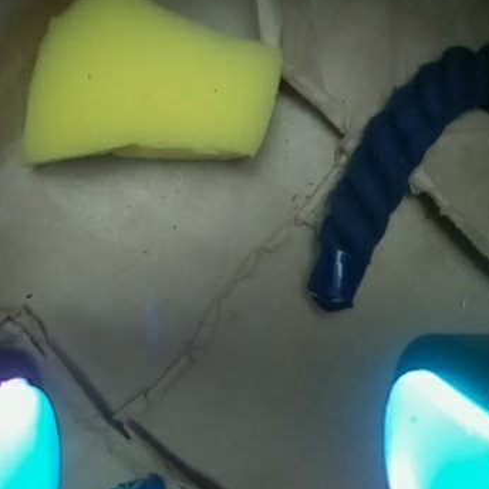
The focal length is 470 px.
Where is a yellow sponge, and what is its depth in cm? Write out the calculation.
Position in the image: (135, 80)
Opposite edges: (35, 70), (281, 63)
Size in pixels = √((281 − 35)² + (70 − 63)²) = 246 px
True size ≈ 5.5 cm
Distance = focal length × true size / size in pixels = 470 × 5.5 / 246 = 10.5 cm
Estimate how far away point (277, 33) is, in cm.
11.7
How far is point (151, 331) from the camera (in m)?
0.129
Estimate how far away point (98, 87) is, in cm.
10.3
